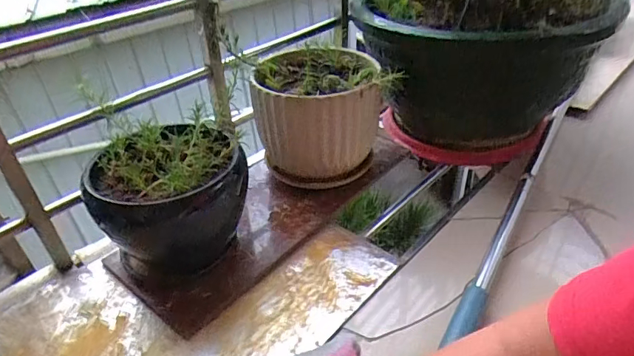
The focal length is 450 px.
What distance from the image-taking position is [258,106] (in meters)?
0.67

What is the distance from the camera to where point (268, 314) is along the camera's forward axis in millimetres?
566

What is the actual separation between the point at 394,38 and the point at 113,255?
0.53m

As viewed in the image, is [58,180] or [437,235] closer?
[58,180]

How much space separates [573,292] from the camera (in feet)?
0.88

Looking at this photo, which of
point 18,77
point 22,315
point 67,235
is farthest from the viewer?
point 67,235

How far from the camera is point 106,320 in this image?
563mm

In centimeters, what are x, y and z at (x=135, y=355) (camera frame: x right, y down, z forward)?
(-21.1, 20.7, 52.1)

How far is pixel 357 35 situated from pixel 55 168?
505 millimetres

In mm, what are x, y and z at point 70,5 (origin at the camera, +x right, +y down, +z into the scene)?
(-1362, -954, 2470)

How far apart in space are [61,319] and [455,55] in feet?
2.09

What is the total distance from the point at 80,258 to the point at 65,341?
14.2 centimetres

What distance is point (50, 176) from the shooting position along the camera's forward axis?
0.59 m

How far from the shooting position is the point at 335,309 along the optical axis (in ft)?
1.86

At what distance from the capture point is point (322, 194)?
72.9 cm

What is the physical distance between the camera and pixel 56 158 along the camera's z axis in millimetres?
579

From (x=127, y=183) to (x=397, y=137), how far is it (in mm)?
513

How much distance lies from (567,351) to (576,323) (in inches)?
0.66

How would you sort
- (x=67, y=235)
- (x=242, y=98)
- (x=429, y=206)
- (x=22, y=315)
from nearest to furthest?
(x=22, y=315) → (x=67, y=235) → (x=242, y=98) → (x=429, y=206)

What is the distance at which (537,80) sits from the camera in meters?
0.70

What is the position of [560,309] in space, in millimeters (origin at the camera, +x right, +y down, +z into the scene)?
(147, 79, 270)

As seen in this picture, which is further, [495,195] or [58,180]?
[495,195]
